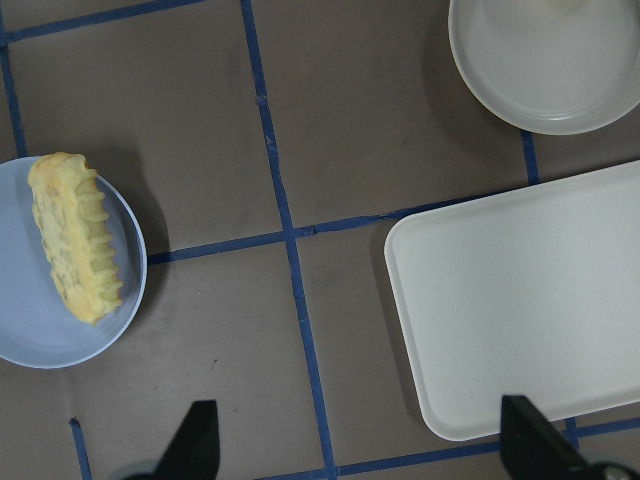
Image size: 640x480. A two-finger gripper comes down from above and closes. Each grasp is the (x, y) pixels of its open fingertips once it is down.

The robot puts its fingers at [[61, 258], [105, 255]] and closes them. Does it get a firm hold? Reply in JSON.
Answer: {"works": false, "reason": "too_narrow"}

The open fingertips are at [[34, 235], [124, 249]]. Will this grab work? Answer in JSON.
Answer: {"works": true}

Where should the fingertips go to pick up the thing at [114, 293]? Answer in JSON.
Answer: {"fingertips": [[34, 246], [125, 237]]}

